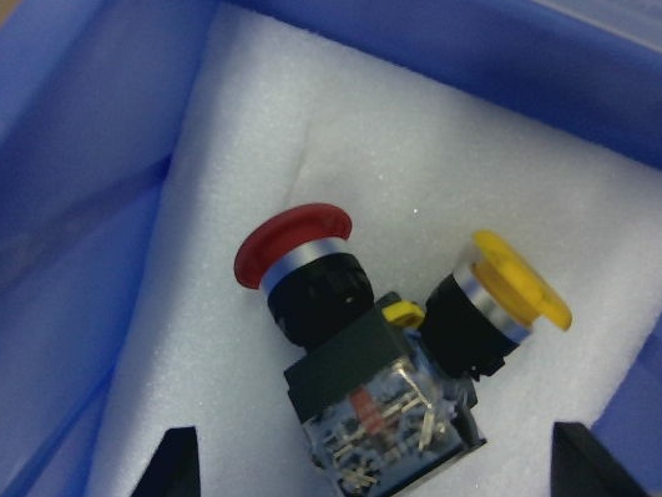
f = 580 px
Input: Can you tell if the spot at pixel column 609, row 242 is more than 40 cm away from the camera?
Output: Nope.
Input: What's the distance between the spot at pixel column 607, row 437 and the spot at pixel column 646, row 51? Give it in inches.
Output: 5.3 in.
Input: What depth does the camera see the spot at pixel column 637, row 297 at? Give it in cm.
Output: 19.7 cm.
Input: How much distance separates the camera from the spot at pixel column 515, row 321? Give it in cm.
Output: 16.6 cm.
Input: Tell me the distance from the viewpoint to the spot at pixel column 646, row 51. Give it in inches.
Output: 5.5 in.
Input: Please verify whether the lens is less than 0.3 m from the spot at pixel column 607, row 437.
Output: Yep.
